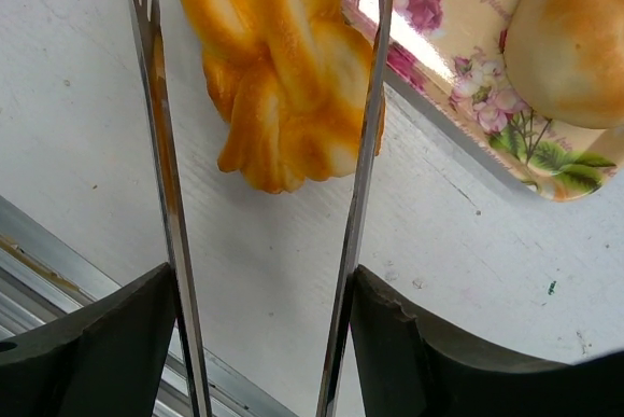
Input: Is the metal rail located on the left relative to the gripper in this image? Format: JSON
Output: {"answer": true}
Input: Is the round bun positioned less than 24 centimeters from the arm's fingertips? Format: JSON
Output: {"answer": true}
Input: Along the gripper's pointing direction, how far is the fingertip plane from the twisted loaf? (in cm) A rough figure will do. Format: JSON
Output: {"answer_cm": 7}
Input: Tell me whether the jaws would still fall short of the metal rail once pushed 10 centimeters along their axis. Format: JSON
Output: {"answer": false}
